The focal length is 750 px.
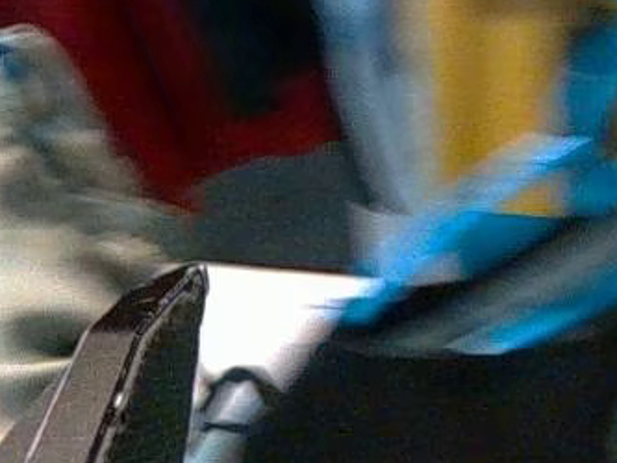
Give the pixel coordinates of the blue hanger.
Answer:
[610, 152]

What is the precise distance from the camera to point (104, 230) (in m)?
0.403

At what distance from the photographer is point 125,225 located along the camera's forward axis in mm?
420

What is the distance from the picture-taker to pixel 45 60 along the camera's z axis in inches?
14.44

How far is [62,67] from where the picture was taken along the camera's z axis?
37.9 cm

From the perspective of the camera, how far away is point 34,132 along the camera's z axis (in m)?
0.358

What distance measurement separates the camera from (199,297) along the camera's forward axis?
11.2 centimetres

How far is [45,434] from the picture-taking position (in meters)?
0.080

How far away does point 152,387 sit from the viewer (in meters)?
0.090
